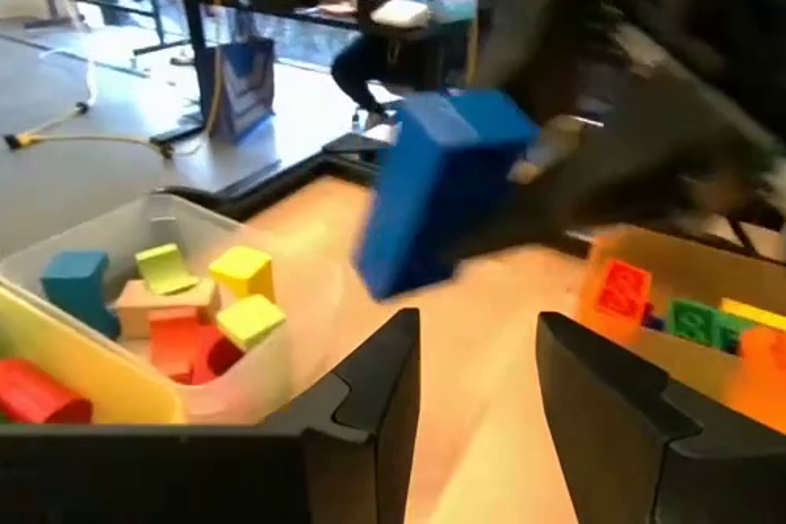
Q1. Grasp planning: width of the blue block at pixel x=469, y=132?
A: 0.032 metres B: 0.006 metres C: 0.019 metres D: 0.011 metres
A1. A

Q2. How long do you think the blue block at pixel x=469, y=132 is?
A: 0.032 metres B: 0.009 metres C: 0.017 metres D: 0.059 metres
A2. D

